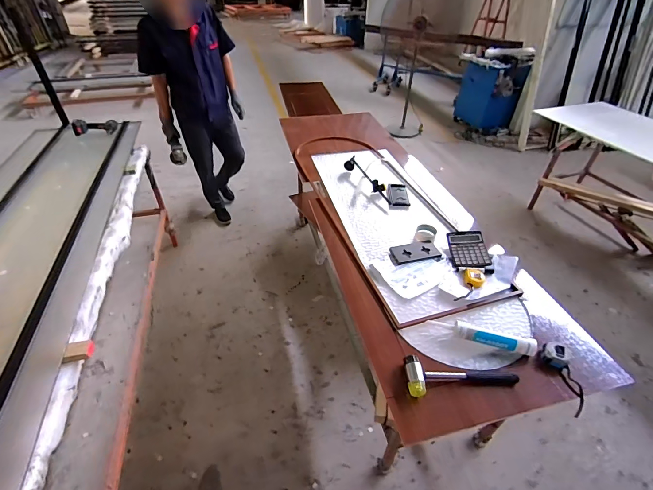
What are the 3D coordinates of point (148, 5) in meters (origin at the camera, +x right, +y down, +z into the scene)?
(-0.993, -1.340, 1.870)

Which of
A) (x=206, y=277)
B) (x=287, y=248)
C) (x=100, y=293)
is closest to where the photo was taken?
(x=100, y=293)

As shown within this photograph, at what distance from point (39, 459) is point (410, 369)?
2.965ft

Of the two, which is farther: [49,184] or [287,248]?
[287,248]

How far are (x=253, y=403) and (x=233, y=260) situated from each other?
112.3cm

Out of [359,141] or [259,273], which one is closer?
[359,141]

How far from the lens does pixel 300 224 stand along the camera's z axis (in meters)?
2.77

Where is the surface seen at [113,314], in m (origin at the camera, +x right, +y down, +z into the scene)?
(-1.320, 0.429, 2.072)

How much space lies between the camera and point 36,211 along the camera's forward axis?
1351mm

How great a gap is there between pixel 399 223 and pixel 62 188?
1.54m

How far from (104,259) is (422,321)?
1.18m

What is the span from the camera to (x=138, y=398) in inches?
64.12

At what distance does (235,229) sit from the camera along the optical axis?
272.1 centimetres

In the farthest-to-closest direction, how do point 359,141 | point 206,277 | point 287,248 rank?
point 287,248 → point 206,277 → point 359,141

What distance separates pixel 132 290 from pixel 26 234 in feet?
3.97

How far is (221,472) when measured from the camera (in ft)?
4.71

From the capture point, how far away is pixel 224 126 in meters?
2.44

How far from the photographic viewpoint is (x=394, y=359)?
3.064 ft

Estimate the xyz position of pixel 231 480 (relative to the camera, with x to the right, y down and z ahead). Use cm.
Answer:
(-40.2, 99.3, 141.1)

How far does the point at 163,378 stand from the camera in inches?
67.97

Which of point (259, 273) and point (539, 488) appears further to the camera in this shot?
point (259, 273)

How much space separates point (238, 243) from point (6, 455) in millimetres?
1961

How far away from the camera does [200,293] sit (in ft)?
7.22
